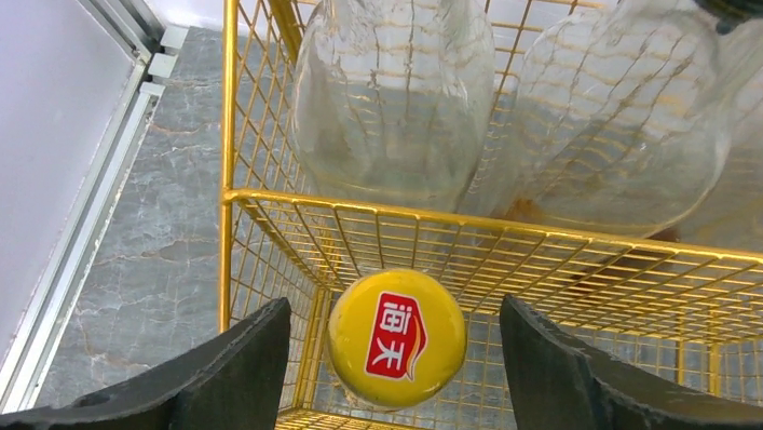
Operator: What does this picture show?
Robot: It shows a robot gripper's view of a gold wire rack holding clear containers and an item with a round yellow top.
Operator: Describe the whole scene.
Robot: A wire rack with gold-coloured bars stands on a grey, marble-patterned surface and holds clear, see-through containers. In the front section, a round yellow top with a red and white label sits between two dark gripper fingers. A pale panel with a metal track runs along the left side.
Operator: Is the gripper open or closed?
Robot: The gripper is open.
